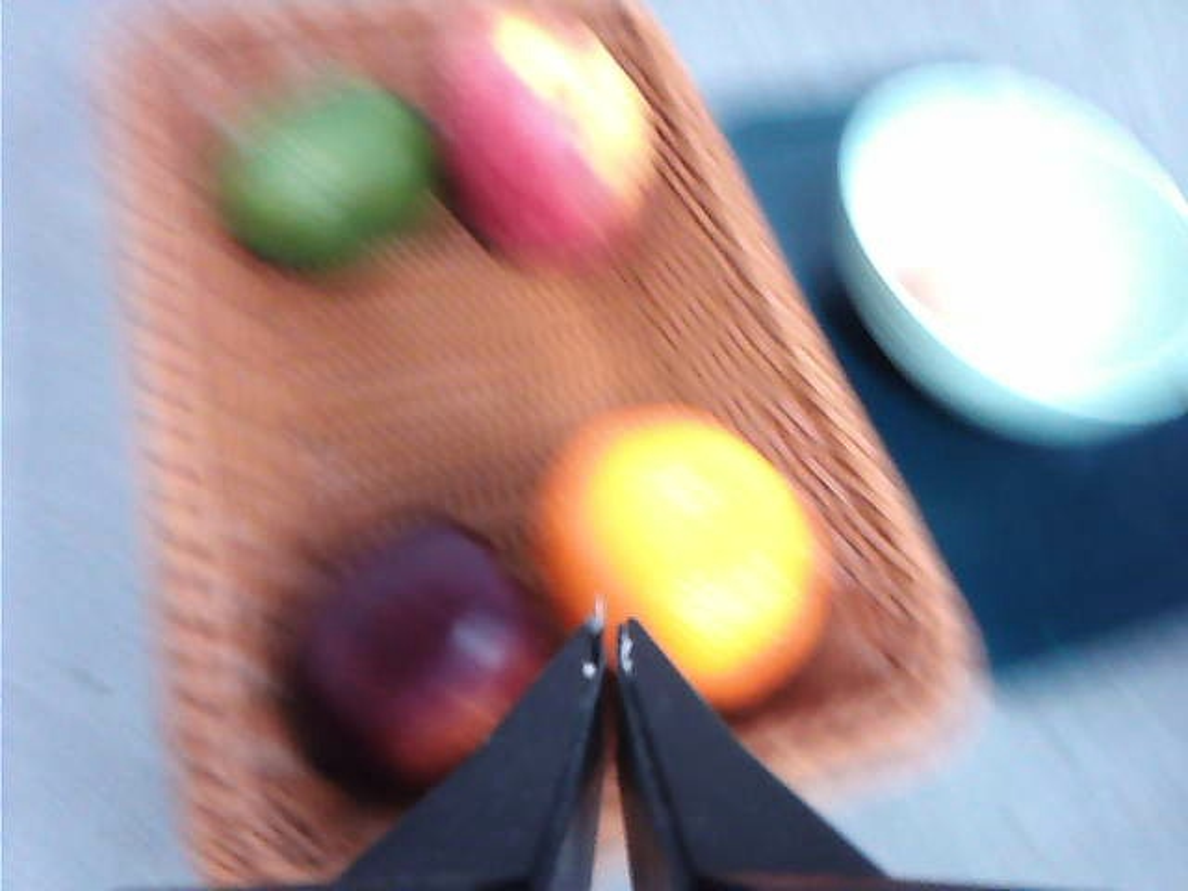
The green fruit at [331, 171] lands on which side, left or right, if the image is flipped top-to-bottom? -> left
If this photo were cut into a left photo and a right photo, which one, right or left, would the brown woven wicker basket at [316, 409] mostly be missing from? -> right
